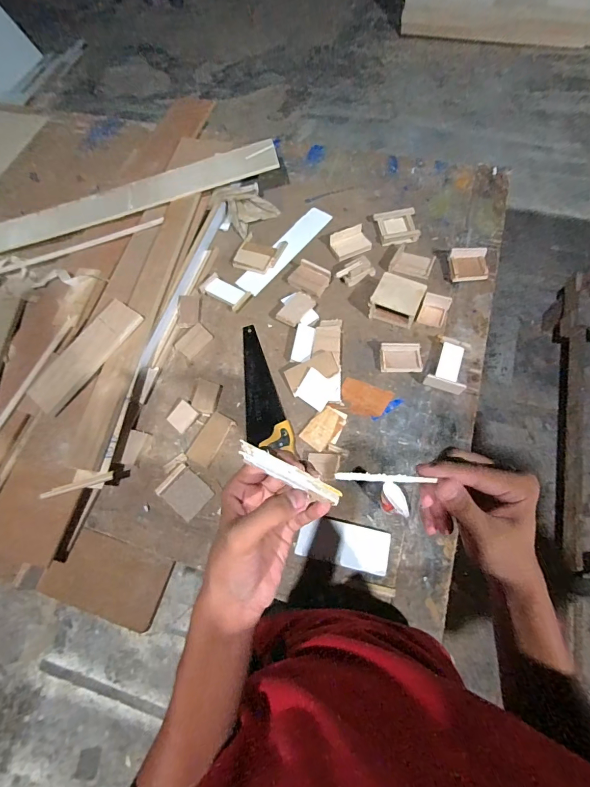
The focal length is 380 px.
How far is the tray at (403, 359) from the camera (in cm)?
85.5
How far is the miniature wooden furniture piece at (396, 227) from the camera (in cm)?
101.6
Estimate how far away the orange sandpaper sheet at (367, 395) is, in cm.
84.0
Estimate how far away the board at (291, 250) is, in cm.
101.8
